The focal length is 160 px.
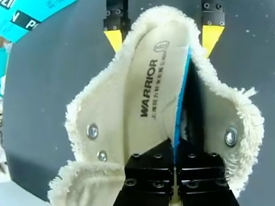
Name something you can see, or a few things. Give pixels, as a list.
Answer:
- insole (152,88)

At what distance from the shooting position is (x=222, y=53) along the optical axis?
0.490 ft

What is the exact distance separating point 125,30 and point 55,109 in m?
0.16

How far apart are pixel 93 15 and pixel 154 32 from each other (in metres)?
0.14

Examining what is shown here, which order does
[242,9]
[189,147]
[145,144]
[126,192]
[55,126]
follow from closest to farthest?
[126,192] → [189,147] → [145,144] → [242,9] → [55,126]

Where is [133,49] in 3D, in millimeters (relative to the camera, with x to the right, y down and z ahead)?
(-5, -49, 138)

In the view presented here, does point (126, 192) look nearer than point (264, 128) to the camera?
Yes

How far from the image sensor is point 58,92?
22.1cm

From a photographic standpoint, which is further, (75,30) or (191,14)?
(75,30)

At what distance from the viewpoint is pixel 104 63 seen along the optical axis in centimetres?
19.8

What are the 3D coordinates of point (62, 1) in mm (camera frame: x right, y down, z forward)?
(-164, -187, 237)

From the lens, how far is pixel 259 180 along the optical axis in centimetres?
12.3

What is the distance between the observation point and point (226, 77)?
147 millimetres

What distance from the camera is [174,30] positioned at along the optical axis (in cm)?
12.9

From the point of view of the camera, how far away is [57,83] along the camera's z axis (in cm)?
22.4

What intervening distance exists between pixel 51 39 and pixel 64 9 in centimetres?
6.8

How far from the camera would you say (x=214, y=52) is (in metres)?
0.15

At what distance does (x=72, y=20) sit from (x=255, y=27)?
29.0 centimetres
